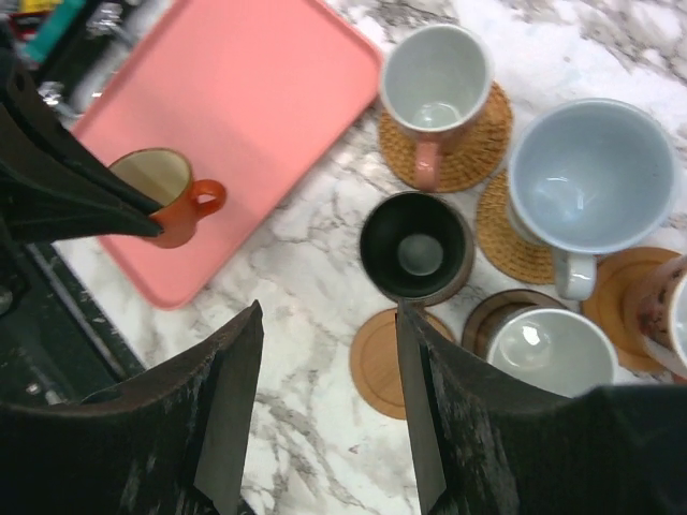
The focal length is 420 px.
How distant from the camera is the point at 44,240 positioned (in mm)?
247

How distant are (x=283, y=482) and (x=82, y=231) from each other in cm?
26.2

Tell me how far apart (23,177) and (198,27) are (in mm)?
286

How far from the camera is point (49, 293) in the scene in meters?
0.430

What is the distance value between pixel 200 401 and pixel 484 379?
0.057 m

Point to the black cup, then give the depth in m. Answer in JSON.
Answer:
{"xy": [418, 247], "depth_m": 0.340}

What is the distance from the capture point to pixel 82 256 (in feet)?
1.395

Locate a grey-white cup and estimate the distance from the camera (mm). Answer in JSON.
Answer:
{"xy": [547, 348], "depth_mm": 289}

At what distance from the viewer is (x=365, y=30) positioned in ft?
1.211

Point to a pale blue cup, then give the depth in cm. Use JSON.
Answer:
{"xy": [590, 177], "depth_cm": 27.1}

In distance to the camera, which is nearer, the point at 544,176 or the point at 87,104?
the point at 544,176

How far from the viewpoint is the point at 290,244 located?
37.5 cm

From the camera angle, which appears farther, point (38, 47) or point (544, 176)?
point (38, 47)

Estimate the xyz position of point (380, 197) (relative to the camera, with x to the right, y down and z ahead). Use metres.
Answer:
(0.029, -0.052, 0.358)

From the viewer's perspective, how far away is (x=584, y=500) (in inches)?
1.55

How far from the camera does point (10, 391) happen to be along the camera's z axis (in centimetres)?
43.2

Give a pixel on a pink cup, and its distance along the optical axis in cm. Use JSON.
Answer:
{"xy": [435, 81], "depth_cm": 29.8}

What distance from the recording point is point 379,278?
275 mm

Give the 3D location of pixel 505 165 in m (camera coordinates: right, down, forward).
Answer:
(0.127, -0.075, 0.336)

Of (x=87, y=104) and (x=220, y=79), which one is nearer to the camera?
(x=220, y=79)

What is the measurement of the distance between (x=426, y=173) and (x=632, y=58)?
7.87 inches
